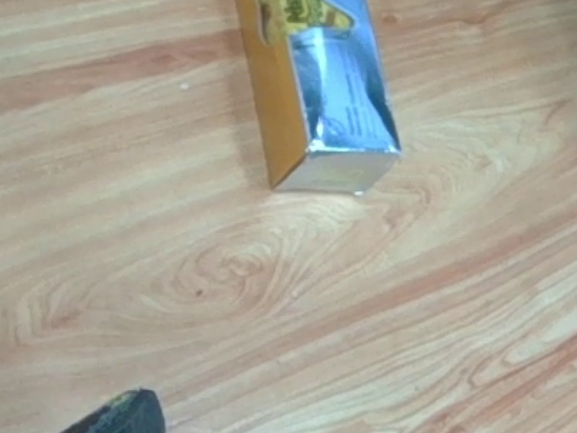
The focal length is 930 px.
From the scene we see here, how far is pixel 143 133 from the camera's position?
405 mm

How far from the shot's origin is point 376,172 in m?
0.419

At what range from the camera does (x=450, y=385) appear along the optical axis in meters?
0.418

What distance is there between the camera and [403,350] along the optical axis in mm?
415

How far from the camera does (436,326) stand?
1.404 ft

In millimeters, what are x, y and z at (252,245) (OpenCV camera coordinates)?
(-15, 13, 404)

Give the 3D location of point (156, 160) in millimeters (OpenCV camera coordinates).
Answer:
(-54, -22, 401)

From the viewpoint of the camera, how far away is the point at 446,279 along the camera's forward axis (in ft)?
1.450

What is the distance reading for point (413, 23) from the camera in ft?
1.652

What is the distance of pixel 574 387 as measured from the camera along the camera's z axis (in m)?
0.449

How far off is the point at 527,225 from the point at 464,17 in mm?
126

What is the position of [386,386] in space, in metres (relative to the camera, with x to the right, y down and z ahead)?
(0.044, 0.075, 0.403)

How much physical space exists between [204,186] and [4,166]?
3.20 inches

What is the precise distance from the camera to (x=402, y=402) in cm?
40.3

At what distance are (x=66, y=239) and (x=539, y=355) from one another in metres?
0.232

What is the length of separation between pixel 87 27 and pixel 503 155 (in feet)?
0.722

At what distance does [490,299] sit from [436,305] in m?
0.034

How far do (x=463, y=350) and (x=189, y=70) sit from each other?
0.179 metres
